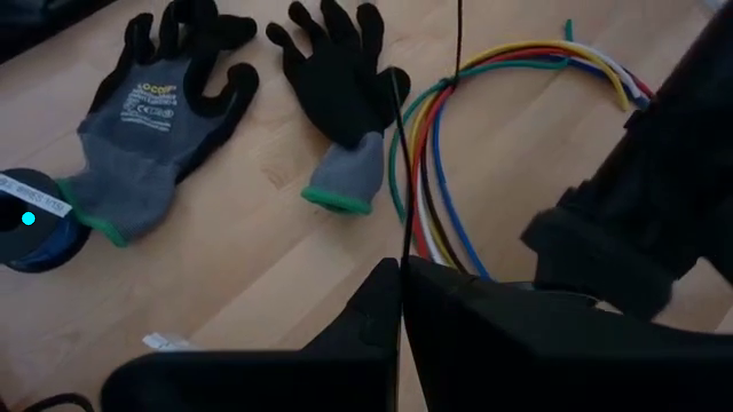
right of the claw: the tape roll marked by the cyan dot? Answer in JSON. {"value": false}
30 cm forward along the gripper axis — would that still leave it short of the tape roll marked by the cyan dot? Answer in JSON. {"value": false}
